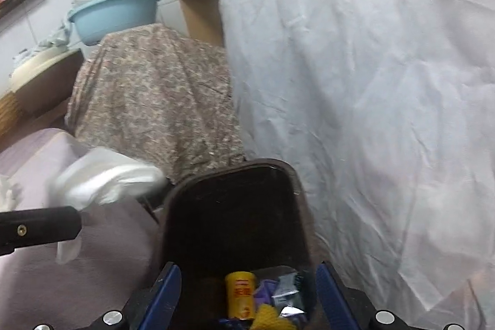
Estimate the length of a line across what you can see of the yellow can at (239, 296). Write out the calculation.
Physical size ≈ 5.9 cm
Edges: (226, 296), (254, 296)
Apparent size = 254 − 226 = 28 px
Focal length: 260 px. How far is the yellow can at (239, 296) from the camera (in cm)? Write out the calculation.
Distance = focal length × physical size ÷ apparent size = 260 × 5.9 ÷ 28 = 54.8 cm
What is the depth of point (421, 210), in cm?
19.9
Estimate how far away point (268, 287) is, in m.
0.526
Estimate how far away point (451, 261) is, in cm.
17.3
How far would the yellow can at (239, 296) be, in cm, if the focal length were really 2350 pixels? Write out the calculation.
Distance = focal length × physical size ÷ apparent size = 2350 × 5.9 ÷ 28 = 495.2 cm
